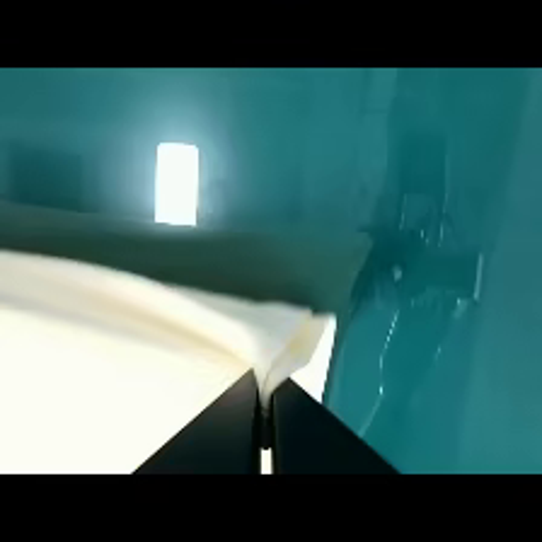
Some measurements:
Operator: What depth would a depth sensor at the camera report for the point at (197, 453)?
Robot: 111mm
Operator: Of the point at (272, 393) and the point at (301, 436), which one is farther from the camera?
Robot: the point at (272, 393)
Operator: What is the depth value of the point at (293, 434)?
Robot: 122mm
